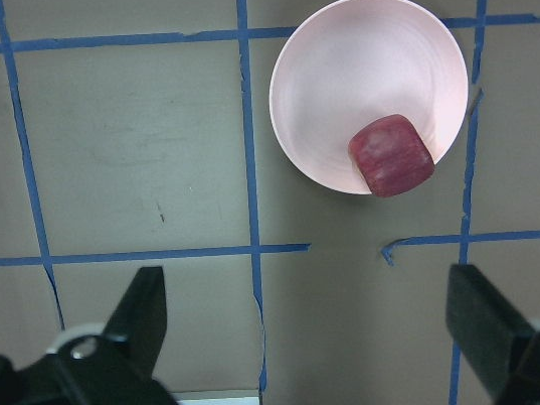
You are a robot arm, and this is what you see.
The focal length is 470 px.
At what distance from the camera does the plate at (371, 56) appear?
1: 47.6 centimetres
2: 18.3 centimetres
3: 29.5 centimetres
1
The plate at (371, 56): lateral and vertical shift needed to align the TCP?
1: 8.2 centimetres right; 7.6 centimetres up
2: 8.2 centimetres left; 7.6 centimetres down
3: 8.2 centimetres left; 7.6 centimetres up
4: 8.2 centimetres right; 7.6 centimetres down
1
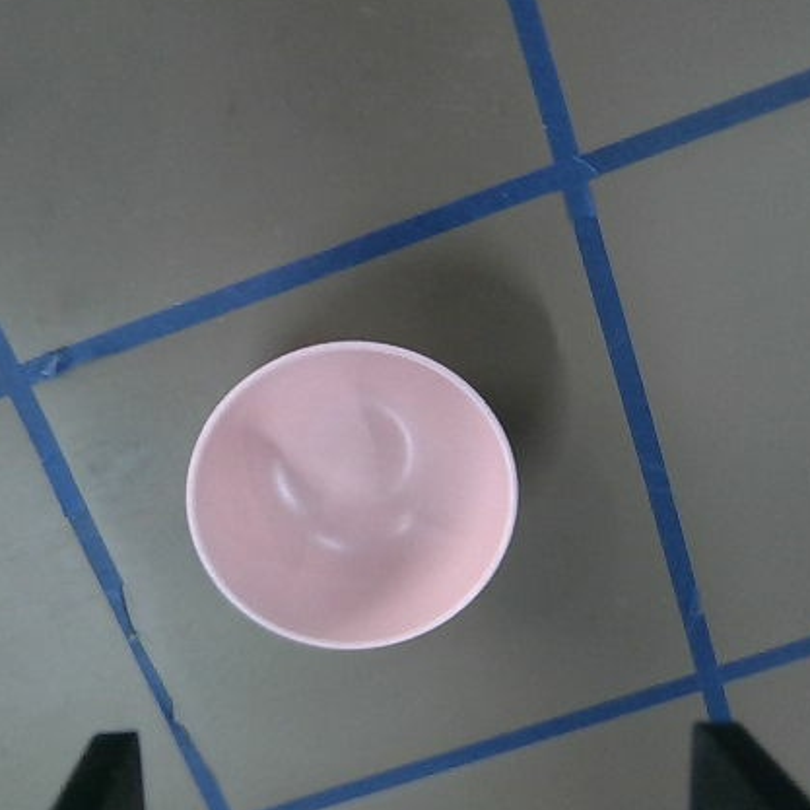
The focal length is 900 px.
At what distance from the camera does the bowl at (350, 494) appear?
1: 38.0 centimetres
2: 20.9 centimetres
1
The bowl at (350, 494): lateral and vertical shift needed to align the TCP?
1.1 centimetres left; 0.5 centimetres up
